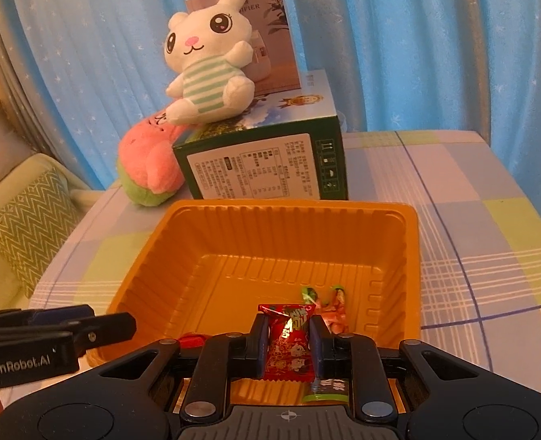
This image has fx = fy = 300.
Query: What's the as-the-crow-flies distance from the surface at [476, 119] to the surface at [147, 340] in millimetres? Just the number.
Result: 638
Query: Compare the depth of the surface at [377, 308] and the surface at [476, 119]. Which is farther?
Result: surface at [476, 119]
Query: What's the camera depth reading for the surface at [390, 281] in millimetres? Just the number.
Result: 255
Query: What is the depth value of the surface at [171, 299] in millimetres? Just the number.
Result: 316
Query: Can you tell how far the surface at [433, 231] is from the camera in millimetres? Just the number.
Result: 319
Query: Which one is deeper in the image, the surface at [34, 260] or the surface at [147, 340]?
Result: surface at [34, 260]
